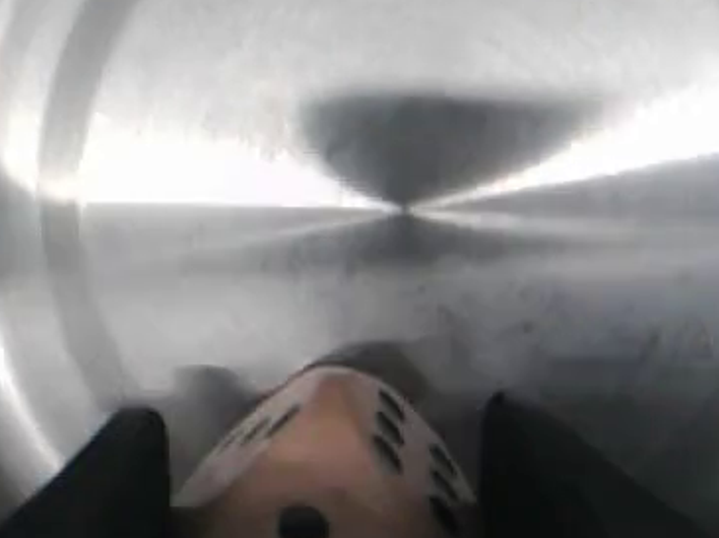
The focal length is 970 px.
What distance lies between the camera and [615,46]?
14.0 centimetres

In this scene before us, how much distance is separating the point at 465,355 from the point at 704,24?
0.188 feet

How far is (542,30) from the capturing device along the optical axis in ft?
0.46

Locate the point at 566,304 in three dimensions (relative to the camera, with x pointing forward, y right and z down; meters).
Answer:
(0.146, 0.030, 0.005)

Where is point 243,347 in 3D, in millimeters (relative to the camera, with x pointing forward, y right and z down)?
(152, -18, 12)

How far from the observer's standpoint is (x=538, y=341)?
0.482 feet

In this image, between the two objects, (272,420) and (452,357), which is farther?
(452,357)

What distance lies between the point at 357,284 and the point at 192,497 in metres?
0.05

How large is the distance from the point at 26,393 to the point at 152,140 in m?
0.05

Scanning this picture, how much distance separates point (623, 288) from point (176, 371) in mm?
69

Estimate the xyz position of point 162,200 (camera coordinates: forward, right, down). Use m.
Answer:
(0.150, -0.031, -0.011)

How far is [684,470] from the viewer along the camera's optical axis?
0.15 m

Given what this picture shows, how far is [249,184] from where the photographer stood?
14.8 cm

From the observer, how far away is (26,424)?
0.15m

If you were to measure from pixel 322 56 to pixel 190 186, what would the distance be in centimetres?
2.8

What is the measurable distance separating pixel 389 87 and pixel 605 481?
0.07 metres

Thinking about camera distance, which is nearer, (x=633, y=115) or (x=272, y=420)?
(x=272, y=420)

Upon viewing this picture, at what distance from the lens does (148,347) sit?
0.503ft

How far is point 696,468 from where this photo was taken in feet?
0.48

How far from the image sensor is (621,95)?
0.14 m
